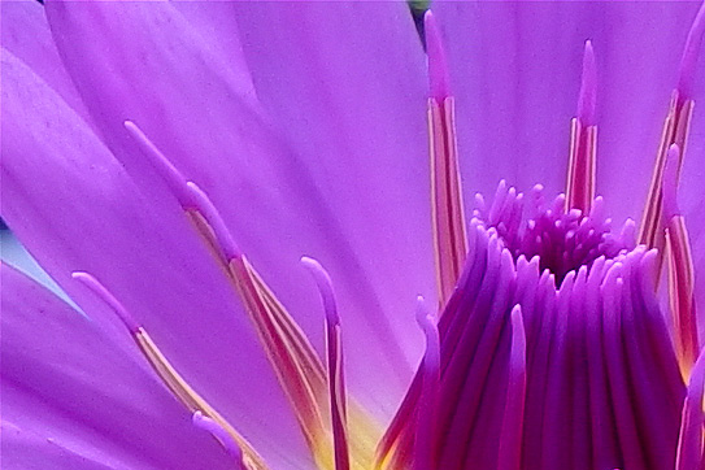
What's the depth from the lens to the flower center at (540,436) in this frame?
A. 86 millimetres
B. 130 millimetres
B
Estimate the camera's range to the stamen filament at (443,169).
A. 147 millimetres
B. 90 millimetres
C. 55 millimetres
A
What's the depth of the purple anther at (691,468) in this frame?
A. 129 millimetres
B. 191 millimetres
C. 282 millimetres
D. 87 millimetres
A
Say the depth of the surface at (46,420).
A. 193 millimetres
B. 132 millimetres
B
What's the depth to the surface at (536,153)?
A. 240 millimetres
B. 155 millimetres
B
